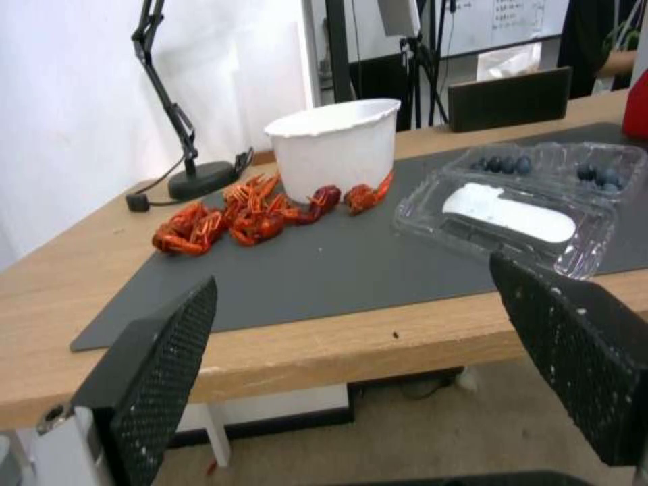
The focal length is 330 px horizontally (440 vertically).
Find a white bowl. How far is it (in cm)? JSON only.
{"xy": [333, 154], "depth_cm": 45.6}
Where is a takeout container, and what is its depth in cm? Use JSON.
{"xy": [595, 168], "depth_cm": 37.0}
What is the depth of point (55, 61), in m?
0.79
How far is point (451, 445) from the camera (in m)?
1.03
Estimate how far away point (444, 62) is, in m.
2.37
